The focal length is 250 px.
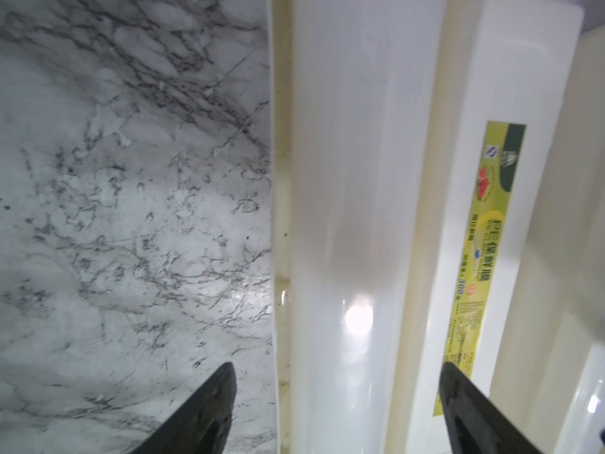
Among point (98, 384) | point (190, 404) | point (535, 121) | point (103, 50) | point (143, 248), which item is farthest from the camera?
point (98, 384)

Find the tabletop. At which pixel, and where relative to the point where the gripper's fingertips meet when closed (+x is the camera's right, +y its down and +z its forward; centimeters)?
[98, 236], offset (-13.2, -4.7, 7.3)

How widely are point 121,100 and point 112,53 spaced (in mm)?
21

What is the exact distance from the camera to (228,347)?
0.193 meters

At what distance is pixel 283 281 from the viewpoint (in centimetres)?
18.2

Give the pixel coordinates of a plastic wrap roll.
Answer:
(358, 196)

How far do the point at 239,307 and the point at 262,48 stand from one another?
0.500 ft

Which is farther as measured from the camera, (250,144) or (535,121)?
(250,144)

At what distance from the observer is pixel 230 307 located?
185mm

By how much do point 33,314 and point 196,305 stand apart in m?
0.092

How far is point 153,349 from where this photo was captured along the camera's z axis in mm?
189

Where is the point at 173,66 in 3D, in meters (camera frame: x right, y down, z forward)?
(-0.068, -0.081, 0.146)

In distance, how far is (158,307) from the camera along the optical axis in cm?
18.1

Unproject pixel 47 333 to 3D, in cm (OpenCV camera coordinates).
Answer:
(-15.9, 6.3, 17.9)

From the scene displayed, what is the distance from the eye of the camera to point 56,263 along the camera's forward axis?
168 mm

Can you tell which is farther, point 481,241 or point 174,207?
point 174,207

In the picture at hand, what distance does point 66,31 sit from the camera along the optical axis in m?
0.140

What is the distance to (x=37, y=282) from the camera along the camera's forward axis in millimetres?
170
